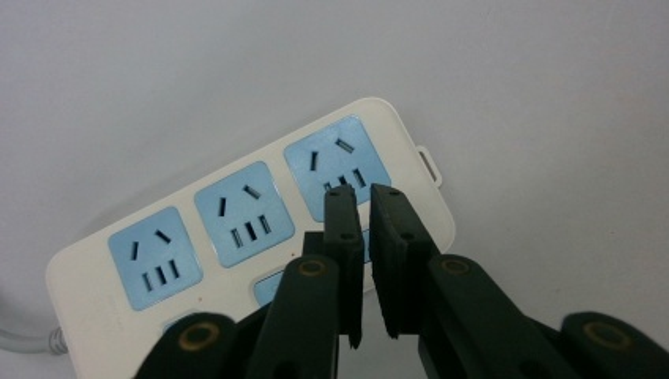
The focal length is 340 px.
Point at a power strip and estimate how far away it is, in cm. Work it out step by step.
Position in the image: (193, 256)
Opposite edges: (57, 313), (433, 163)
Apparent size = √((433 − 57)² + (313 − 163)²) = 405 px
True size ≈ 17.7 cm
Distance from the camera = focal length × true size ÷ apparent size = 340 × 17.7 ÷ 405 = 14.9 cm
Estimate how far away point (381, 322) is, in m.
0.158
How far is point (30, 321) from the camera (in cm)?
17.6
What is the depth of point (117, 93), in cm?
18.7
